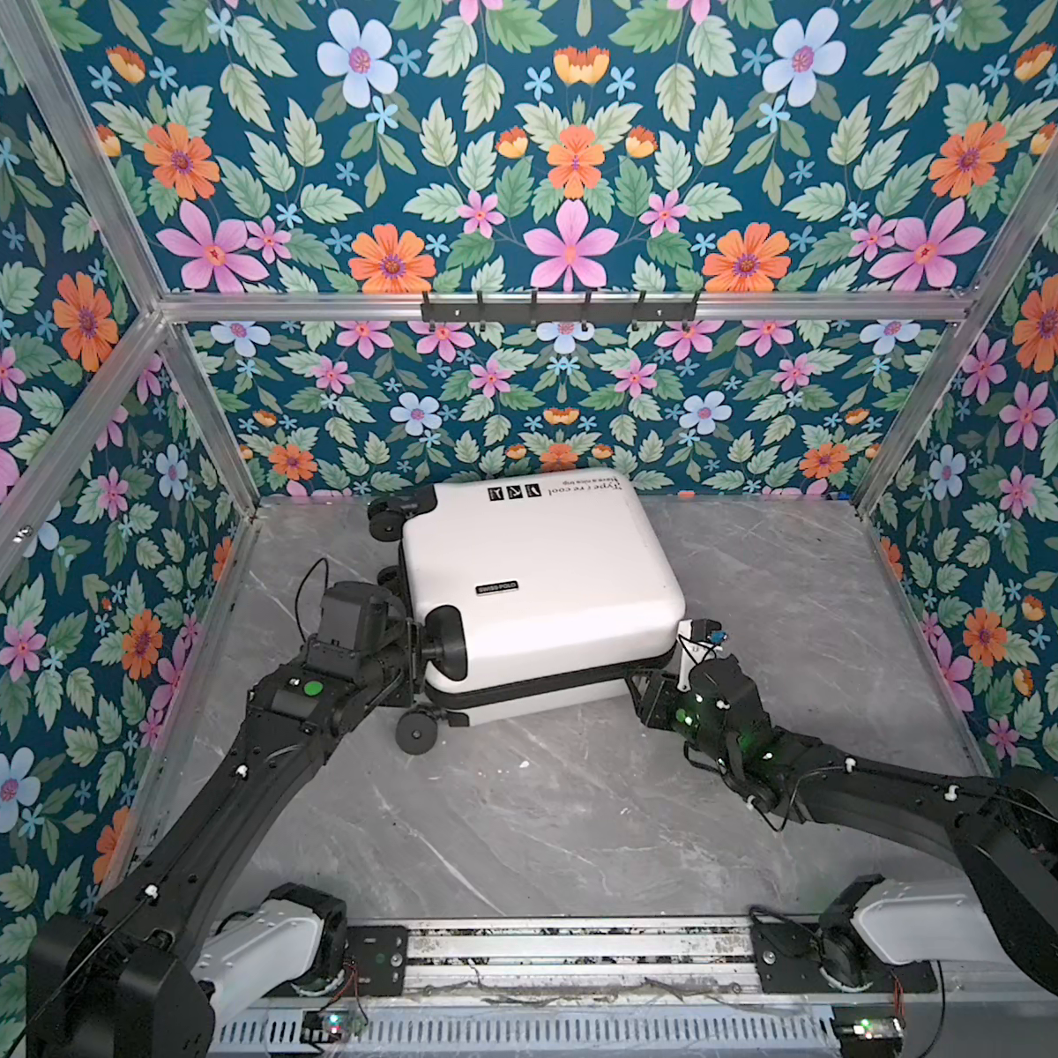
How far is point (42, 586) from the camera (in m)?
0.76
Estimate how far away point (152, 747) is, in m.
0.97
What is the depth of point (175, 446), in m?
1.03
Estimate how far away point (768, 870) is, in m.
0.82
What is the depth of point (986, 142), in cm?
79.5
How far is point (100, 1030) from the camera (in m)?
0.41
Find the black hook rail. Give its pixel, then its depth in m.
(479, 311), 0.933 m
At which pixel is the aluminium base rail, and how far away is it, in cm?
(505, 960), 76.1 cm
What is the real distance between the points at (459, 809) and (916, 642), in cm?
79.5
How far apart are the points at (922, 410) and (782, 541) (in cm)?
30.7
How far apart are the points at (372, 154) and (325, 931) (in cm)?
88.7
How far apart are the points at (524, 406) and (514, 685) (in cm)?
50.3
